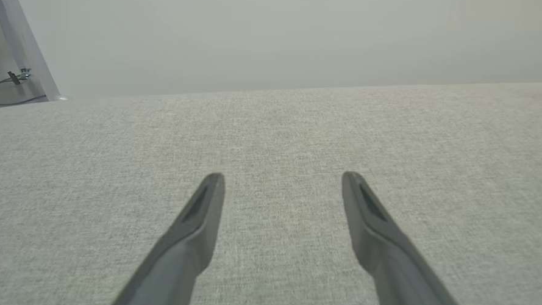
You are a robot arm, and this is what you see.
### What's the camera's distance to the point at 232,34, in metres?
0.507 metres.

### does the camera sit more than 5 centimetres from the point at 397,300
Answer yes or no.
Yes.

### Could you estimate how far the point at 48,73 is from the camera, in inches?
21.3 inches.

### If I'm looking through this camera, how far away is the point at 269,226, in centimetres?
16.6 centimetres.

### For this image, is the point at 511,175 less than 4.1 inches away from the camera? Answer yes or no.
No.

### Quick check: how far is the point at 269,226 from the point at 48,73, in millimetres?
588 millimetres.

